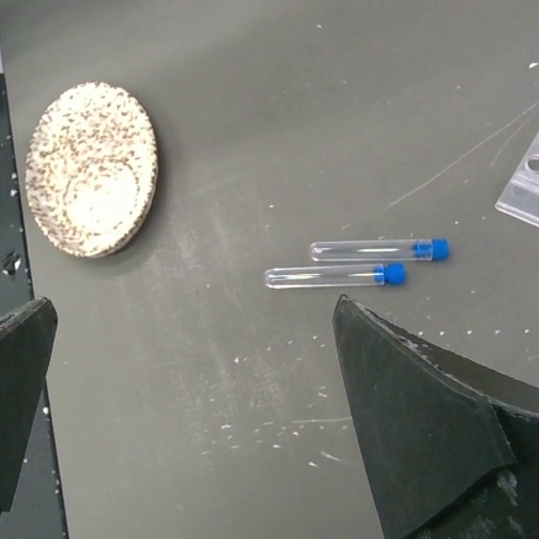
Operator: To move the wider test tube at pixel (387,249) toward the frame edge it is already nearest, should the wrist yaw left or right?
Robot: left
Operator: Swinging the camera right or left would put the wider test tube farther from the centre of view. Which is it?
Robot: left
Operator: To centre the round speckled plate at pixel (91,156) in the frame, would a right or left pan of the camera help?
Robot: left
